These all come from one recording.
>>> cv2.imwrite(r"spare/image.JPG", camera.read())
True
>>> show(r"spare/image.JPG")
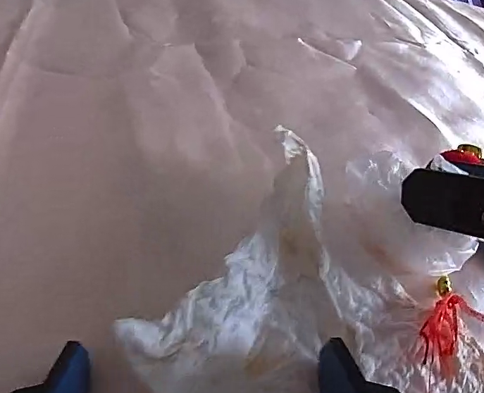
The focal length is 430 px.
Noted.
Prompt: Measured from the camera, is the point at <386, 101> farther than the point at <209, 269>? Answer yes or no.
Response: yes

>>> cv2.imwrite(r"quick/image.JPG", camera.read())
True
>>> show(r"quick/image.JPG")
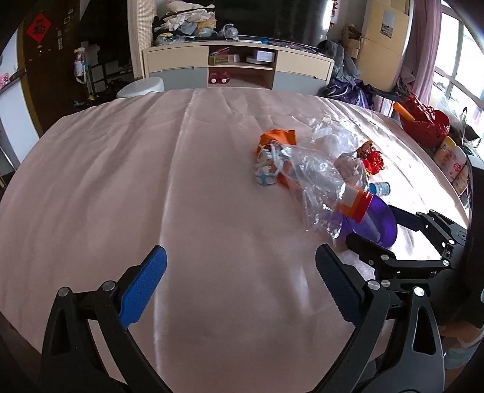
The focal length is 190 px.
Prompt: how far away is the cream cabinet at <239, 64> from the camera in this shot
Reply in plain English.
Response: 1166 mm from the camera.

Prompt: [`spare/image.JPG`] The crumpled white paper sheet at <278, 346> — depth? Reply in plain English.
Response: Roughly 126 mm.

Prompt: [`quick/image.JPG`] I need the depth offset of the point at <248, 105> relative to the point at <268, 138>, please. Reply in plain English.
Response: Roughly 133 mm farther from the camera.

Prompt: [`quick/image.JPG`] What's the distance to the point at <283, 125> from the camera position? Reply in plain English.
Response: Roughly 283 mm from the viewpoint.

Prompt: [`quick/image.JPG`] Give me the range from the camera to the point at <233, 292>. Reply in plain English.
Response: 121 mm, roughly.

